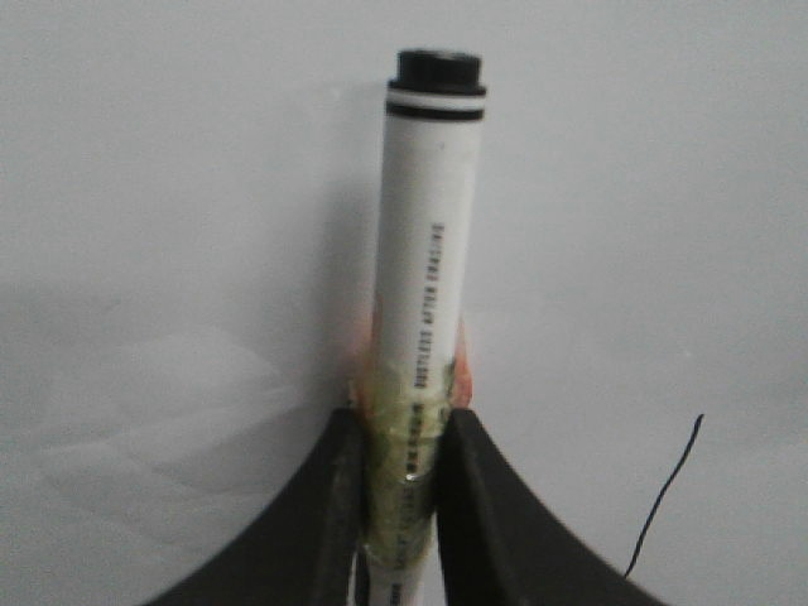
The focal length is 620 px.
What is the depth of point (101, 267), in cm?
11.1
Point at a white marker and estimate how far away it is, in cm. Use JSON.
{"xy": [436, 97], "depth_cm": 8.8}
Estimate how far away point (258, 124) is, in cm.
11.0
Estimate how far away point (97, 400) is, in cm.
11.9
